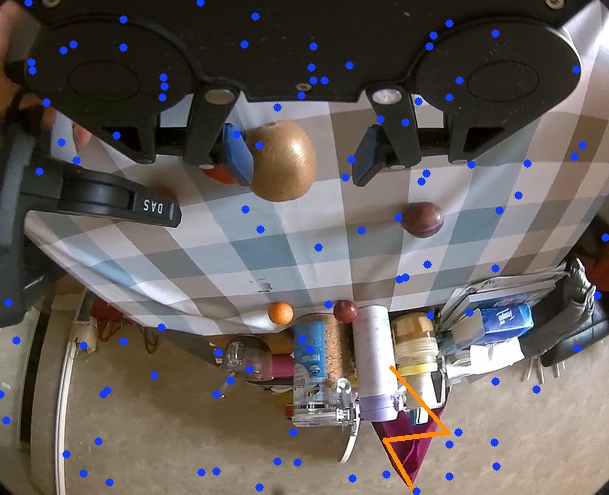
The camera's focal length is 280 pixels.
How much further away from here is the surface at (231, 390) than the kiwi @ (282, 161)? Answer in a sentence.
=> My estimate is 129.8 cm.
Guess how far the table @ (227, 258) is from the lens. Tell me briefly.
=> 33.6 cm.
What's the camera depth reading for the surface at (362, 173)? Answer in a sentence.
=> Its depth is about 12.3 cm.
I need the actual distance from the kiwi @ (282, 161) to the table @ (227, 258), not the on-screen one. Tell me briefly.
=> 19.0 cm or so.
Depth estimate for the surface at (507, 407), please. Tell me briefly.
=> About 108.9 cm from the camera.
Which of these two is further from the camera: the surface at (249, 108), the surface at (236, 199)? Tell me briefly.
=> The surface at (236, 199).
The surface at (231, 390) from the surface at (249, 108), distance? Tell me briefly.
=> About 163.7 cm.
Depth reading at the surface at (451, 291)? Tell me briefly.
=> 42.8 cm.
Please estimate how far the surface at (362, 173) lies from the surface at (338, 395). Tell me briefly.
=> Straight line: 36.3 cm.
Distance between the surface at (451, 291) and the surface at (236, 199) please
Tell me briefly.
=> Best guess: 37.6 cm.
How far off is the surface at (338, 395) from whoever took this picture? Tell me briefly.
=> Maybe 38.0 cm.
